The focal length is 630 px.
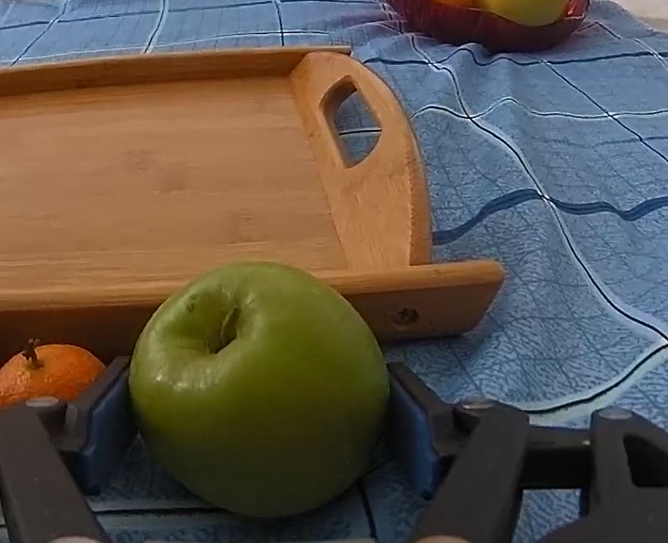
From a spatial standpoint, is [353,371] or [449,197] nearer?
[353,371]

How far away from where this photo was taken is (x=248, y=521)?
0.14 metres

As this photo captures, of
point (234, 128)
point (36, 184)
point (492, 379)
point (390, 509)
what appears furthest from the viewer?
point (234, 128)

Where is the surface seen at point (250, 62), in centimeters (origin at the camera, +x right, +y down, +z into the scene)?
(-5.1, -13.1, 38.2)

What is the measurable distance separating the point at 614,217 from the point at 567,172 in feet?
0.13

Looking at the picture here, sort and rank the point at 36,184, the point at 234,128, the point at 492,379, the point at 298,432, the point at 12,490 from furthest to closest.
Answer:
the point at 234,128 > the point at 36,184 > the point at 492,379 > the point at 298,432 > the point at 12,490

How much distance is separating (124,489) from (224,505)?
1.73 inches

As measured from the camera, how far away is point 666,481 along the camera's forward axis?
0.08 m

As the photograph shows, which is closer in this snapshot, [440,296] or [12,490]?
[12,490]

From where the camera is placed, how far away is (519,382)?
17.7 centimetres

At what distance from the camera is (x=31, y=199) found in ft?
0.85

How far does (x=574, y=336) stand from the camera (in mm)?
198

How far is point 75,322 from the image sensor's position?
17.4cm

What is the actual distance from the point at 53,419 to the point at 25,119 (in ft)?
0.96

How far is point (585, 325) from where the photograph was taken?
0.20 meters

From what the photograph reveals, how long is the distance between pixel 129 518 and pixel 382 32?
0.46m

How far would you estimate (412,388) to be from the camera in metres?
0.12

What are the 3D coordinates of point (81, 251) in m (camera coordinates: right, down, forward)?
(-0.096, -0.007, 0.229)

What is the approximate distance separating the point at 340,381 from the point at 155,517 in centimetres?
6.7

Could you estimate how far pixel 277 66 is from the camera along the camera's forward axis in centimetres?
38.7

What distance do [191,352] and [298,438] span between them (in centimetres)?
2.7

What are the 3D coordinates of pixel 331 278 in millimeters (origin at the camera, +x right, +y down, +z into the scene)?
(-1, 2, 185)

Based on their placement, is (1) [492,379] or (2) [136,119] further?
(2) [136,119]
